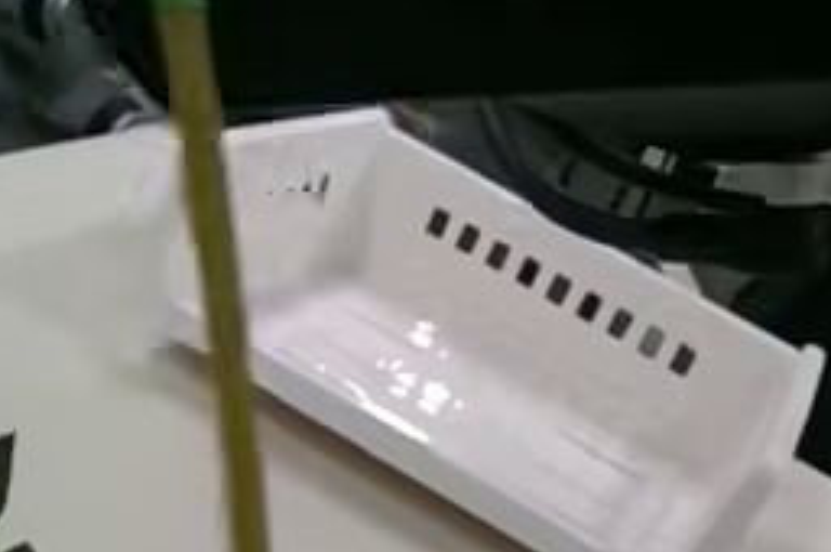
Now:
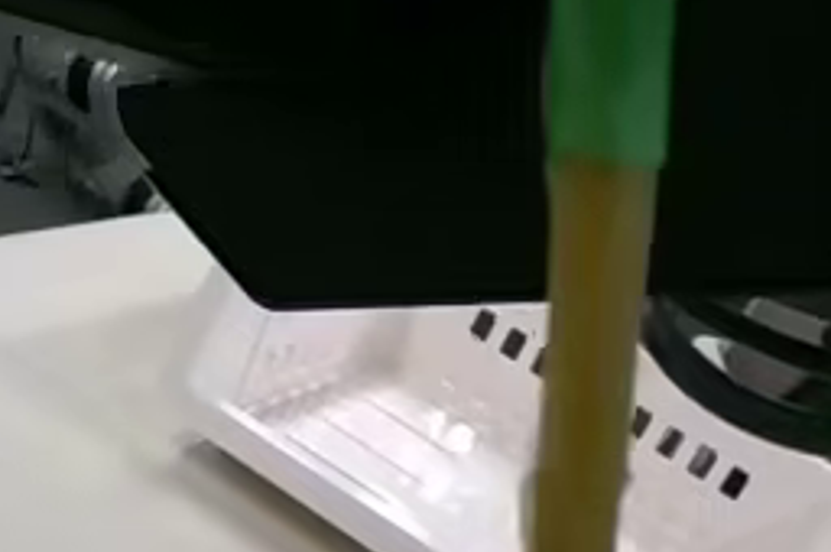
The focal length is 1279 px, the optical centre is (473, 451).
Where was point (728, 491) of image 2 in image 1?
[677, 369]
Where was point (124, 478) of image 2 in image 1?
[103, 378]
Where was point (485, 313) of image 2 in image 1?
[439, 209]
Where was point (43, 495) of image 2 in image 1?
[28, 395]
